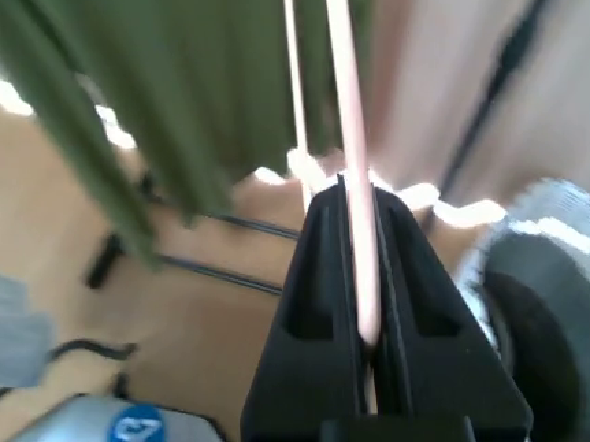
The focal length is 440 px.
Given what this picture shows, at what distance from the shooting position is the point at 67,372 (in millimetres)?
1057

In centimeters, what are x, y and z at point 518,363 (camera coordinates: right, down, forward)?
(47.3, 30.2, 90.6)

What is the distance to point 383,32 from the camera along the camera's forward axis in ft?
2.848

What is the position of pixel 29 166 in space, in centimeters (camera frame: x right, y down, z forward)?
(-72.0, -14.9, 124.5)

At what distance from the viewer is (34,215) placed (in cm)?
119.4

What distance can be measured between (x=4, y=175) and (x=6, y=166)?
30mm

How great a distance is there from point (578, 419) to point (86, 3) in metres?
1.095

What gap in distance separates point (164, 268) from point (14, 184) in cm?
48.6

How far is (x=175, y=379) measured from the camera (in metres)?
1.046

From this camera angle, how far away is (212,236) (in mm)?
1166

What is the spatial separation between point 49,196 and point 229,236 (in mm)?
493

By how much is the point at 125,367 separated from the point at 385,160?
2.732 feet

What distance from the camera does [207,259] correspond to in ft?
3.755

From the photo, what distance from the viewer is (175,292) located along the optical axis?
1.118 m

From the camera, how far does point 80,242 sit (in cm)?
116.5

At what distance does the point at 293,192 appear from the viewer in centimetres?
121.8

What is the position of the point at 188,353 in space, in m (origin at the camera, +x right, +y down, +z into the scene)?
(-0.250, 0.314, 1.065)

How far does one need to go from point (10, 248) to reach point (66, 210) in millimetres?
160
